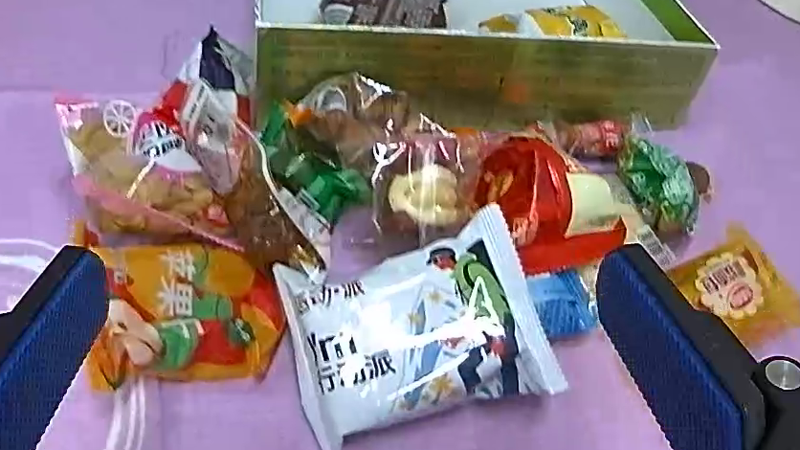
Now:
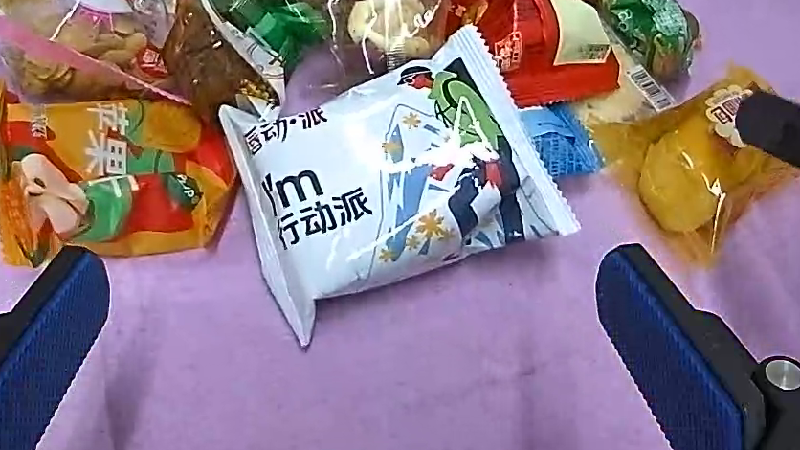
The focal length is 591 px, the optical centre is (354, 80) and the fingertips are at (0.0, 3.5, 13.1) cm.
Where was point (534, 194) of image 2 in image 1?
[530, 361]
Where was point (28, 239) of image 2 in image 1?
[110, 368]
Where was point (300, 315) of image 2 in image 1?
[330, 442]
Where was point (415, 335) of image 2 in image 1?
out of view
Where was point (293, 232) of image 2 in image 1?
[330, 381]
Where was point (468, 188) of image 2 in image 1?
[475, 356]
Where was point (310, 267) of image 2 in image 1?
[341, 409]
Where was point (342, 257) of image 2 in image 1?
[368, 404]
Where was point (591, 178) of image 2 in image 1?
[587, 335]
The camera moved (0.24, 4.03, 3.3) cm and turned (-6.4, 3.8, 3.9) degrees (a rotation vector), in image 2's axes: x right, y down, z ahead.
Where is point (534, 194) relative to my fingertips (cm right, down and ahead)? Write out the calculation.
Match in image 1: (530, 361)
Lens distortion: too large to triangulate
Depth by eye ≈ 16.6 cm
Right of the camera ≈ 5.3 cm
Down from the camera ≈ 3.4 cm
From the fingertips = (right, down, depth) − fingertips = (5.3, 3.4, 16.6) − (0.0, 3.5, 13.1) = (5.3, -0.1, 3.5) cm
Between the fingers? no
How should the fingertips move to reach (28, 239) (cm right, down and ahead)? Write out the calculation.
Match in image 1: (110, 368)
Lens distortion: too large to triangulate
Depth by eye ≈ 14.2 cm
Right of the camera ≈ -9.1 cm
Down from the camera ≈ 4.4 cm
From the fingertips = (right, down, depth) − fingertips = (-9.1, 4.4, 14.2) − (0.0, 3.5, 13.1) = (-9.1, 0.9, 1.1) cm
Between the fingers? no
